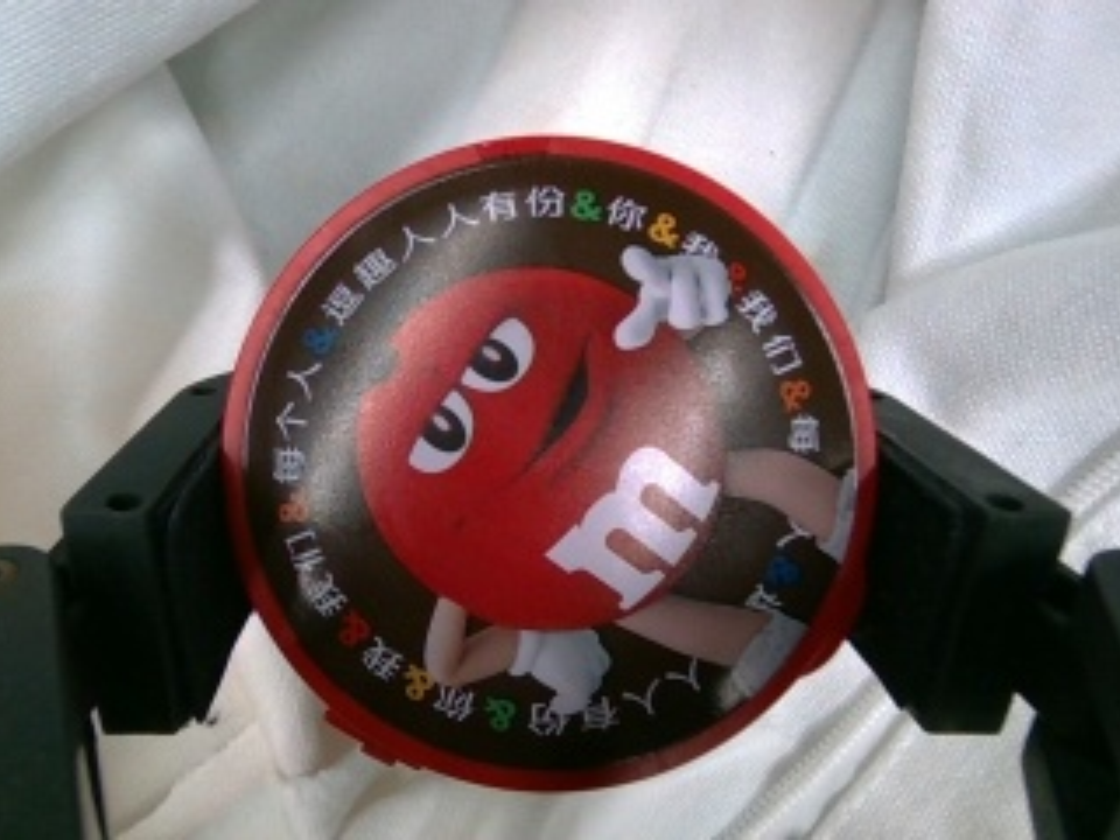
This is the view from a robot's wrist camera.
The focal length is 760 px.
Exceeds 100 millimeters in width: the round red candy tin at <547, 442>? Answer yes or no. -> No
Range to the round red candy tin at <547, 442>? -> 6.7 centimeters
